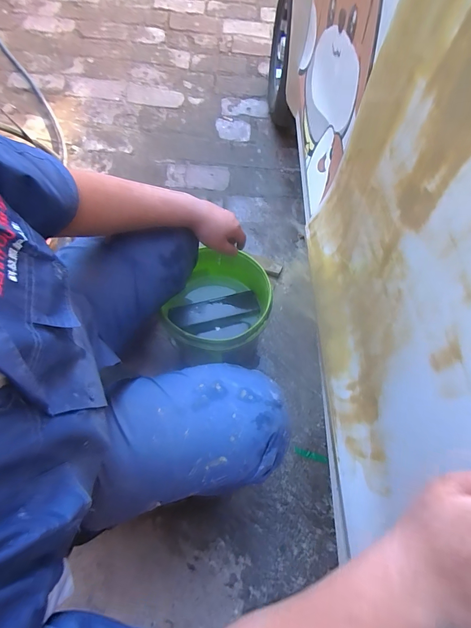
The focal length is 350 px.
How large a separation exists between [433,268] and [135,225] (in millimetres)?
437

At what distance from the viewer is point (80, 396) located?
1.230 ft

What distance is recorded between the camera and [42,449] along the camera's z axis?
282 mm

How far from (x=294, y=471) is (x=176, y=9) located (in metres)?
1.91

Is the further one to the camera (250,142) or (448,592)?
(250,142)

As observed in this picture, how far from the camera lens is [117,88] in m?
1.37

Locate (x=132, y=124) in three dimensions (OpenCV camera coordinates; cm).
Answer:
(-39.3, -72.2, 132.3)

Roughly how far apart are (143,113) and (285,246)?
77.6 centimetres

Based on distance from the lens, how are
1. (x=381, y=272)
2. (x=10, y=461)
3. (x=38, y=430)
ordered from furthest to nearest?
1. (x=381, y=272)
2. (x=38, y=430)
3. (x=10, y=461)

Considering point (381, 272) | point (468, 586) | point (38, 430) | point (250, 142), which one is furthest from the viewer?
point (250, 142)

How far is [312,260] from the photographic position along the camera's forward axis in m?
0.70

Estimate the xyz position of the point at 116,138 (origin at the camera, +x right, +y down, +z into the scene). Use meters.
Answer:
(-0.442, -0.653, 1.298)

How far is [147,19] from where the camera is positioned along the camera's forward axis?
1.49m

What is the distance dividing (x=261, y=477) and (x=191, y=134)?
1251mm

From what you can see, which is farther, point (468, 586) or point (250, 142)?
point (250, 142)

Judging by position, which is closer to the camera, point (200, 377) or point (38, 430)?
point (38, 430)

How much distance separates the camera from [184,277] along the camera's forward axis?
0.69m

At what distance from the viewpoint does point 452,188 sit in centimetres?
29.0

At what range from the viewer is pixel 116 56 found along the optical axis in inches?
55.99

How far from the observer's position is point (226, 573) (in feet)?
2.54

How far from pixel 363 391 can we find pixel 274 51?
4.397ft

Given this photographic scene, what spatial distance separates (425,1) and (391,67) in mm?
66

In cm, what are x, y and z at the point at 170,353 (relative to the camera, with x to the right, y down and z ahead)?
(-19.0, 11.5, 102.0)
